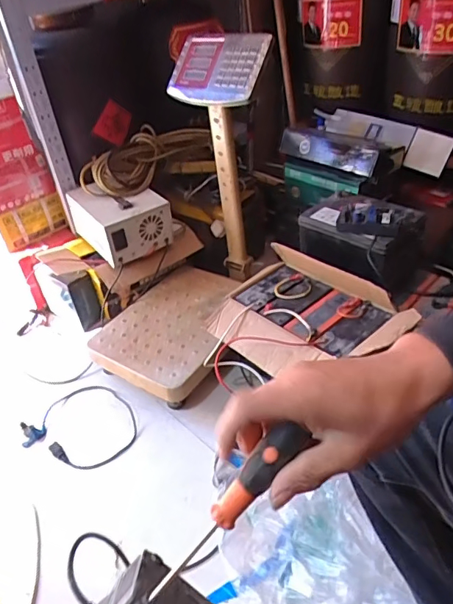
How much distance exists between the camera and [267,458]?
33.9 centimetres

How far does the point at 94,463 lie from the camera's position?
1026 mm

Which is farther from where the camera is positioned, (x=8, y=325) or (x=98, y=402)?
(x=8, y=325)

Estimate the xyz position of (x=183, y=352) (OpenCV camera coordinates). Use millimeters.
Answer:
(-100, 117, 1120)

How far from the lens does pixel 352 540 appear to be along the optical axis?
0.807 metres

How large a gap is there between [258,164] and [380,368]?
137.5 cm

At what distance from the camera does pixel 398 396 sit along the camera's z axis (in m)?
0.325

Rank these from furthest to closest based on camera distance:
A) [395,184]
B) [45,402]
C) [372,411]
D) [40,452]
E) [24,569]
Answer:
[395,184], [45,402], [40,452], [24,569], [372,411]

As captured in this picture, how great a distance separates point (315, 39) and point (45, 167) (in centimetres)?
81.2

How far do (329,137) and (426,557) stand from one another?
1057 millimetres

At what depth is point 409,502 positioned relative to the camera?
52.3 centimetres

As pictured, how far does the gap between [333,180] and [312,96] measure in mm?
323

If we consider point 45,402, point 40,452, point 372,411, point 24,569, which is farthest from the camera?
point 45,402

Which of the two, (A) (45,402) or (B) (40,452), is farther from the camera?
(A) (45,402)

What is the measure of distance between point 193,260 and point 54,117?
519 mm

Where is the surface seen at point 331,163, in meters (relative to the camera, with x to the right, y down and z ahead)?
(0.280, -0.370, 1.266)

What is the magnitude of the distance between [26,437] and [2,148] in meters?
0.707

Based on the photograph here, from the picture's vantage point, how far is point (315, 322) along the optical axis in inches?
39.53

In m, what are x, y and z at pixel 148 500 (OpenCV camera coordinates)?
(-0.153, 0.390, 0.954)

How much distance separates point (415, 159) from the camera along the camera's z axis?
1.209m

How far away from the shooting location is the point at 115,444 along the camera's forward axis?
41.51 inches

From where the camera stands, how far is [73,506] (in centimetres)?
95.1

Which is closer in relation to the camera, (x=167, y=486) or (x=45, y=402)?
(x=167, y=486)
